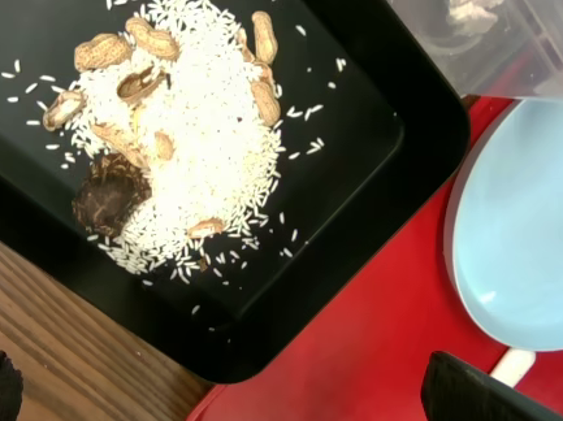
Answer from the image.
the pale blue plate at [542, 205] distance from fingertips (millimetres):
270
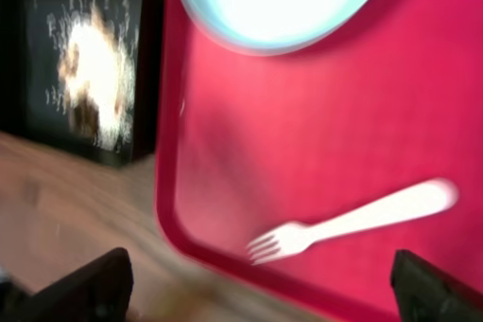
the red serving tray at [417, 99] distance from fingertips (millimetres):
172
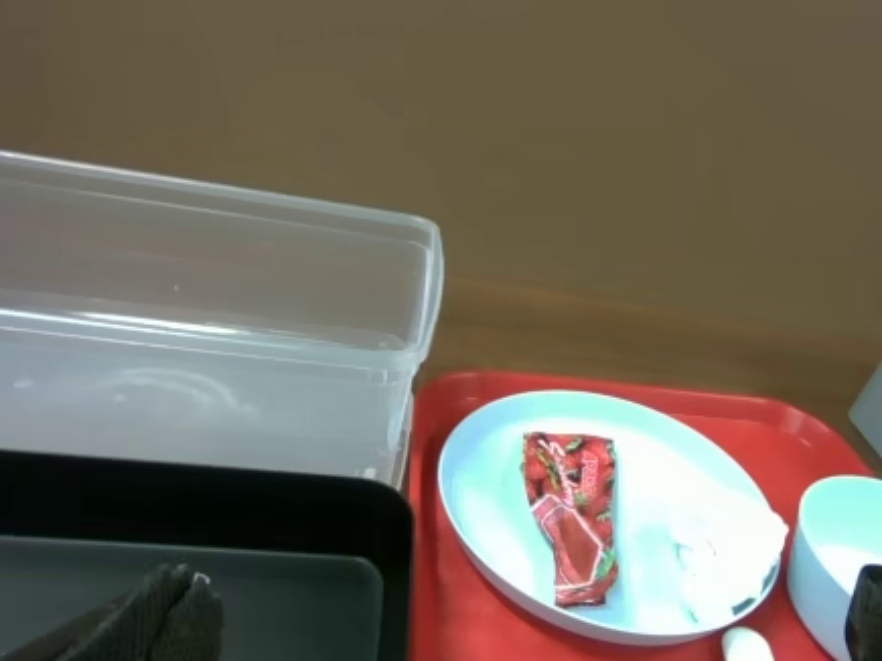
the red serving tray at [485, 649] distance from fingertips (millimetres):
203
